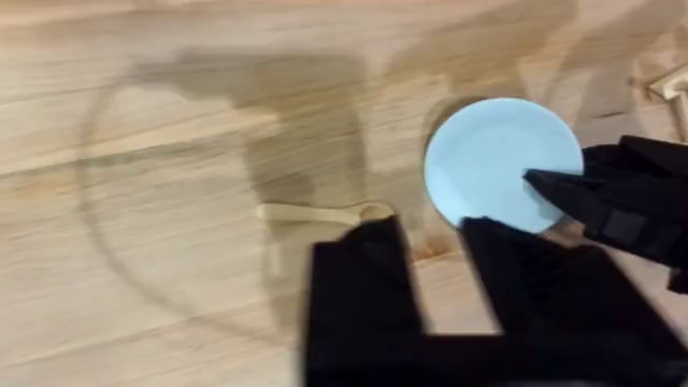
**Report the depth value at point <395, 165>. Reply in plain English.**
From where the picture was taken, point <395, 165> is about 32.6 centimeters away.

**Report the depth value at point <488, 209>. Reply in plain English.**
From where the picture was taken, point <488, 209> is about 33.5 centimeters away.

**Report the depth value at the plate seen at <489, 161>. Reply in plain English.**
From where the picture was taken, the plate seen at <489, 161> is about 32.5 centimeters away.

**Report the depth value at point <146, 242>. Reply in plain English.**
From where the picture was taken, point <146, 242> is about 29.7 centimeters away.

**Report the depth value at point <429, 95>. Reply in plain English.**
From where the picture was taken, point <429, 95> is about 32.2 centimeters away.

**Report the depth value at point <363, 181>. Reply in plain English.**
From where the picture was taken, point <363, 181> is about 32.3 centimeters away.

